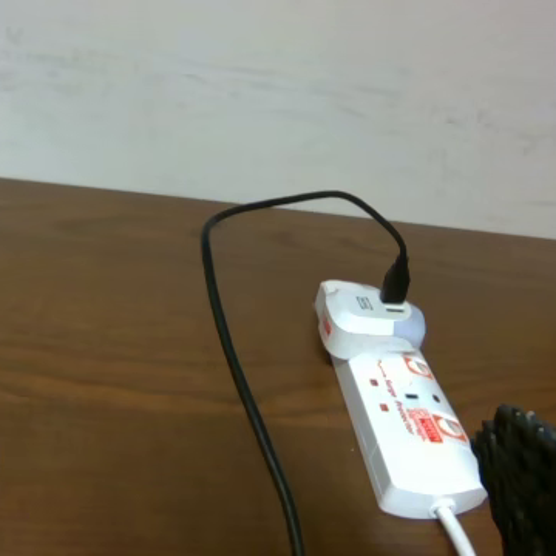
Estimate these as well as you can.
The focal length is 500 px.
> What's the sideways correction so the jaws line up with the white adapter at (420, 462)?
Right: 11.2cm
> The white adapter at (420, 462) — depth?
28.4cm
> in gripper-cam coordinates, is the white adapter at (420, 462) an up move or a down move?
Down
